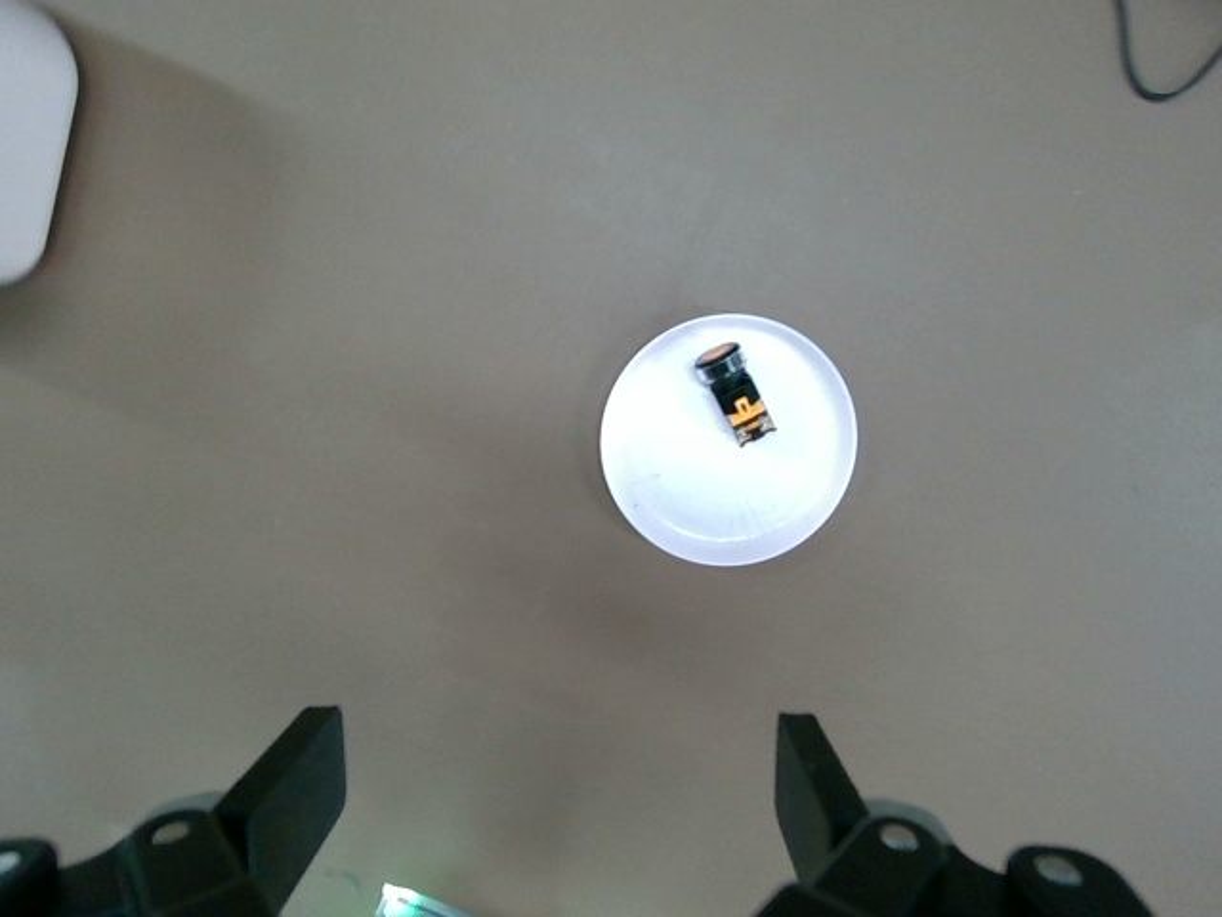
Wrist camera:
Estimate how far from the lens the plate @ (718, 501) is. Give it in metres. About 0.557 m.
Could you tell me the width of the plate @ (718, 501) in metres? About 0.186 m.
